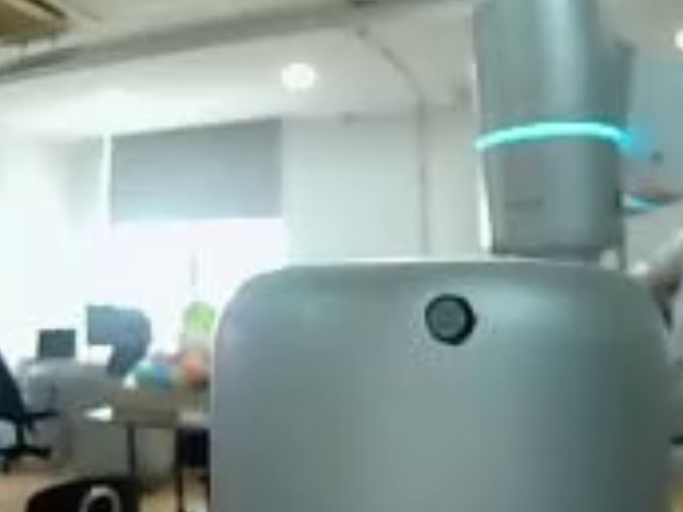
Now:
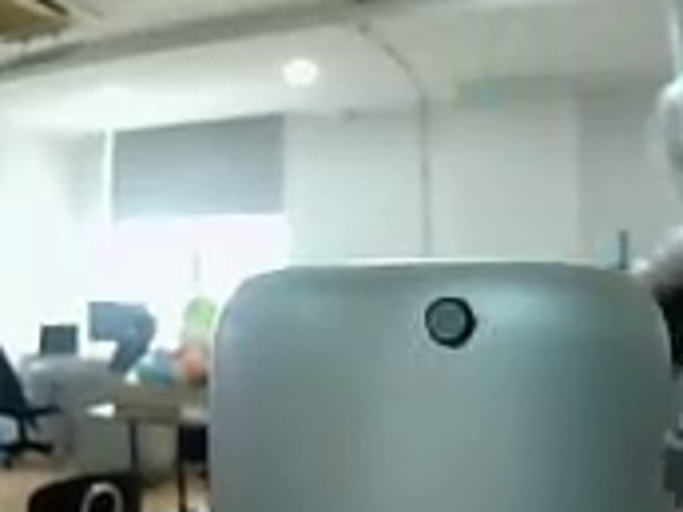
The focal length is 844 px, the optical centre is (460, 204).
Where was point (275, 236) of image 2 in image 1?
[273, 239]
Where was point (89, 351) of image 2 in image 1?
[86, 355]
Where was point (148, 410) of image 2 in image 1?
[146, 414]
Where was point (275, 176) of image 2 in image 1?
[274, 180]
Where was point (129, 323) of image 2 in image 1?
[125, 328]
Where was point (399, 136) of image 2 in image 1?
[397, 140]
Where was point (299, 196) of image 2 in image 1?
[297, 199]
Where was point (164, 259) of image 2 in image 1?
[162, 264]
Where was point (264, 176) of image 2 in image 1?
[262, 180]
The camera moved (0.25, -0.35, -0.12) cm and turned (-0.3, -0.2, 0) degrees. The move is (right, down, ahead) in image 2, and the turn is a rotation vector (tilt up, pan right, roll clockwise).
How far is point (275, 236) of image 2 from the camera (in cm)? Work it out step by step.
In image 1: (273, 239)
Lens distortion: small
Corrected for the turn = (273, 239) rotated by (0.3, 0.2, 0) degrees = (276, 235)
Shift in x = 276 - 275 = 1 px, too small to triangulate
Depth ≈ 525.2 cm
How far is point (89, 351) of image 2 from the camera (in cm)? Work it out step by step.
In image 1: (86, 355)
Lens distortion: too large to triangulate
Depth ≈ 522.1 cm
